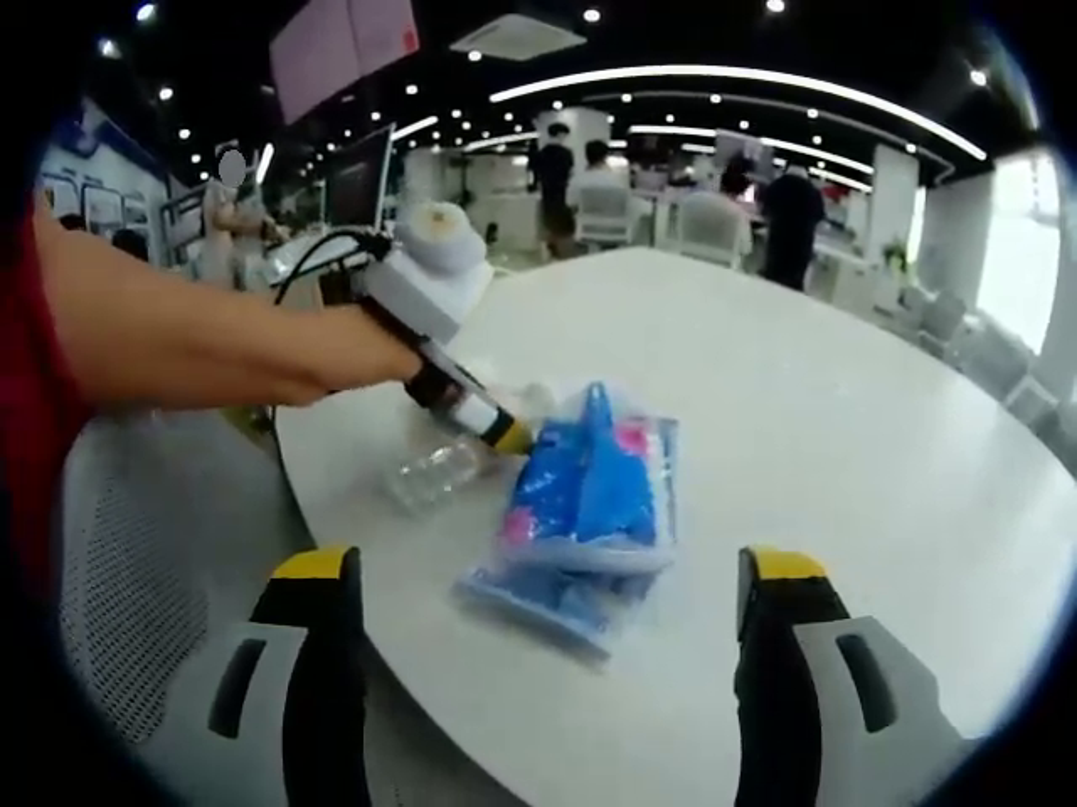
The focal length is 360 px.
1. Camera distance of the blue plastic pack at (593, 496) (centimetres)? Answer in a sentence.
The estimated depth of the blue plastic pack at (593, 496) from the camera is 20.3 centimetres.
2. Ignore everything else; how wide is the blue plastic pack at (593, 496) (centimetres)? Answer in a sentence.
The breadth of the blue plastic pack at (593, 496) is about 10.8 centimetres.
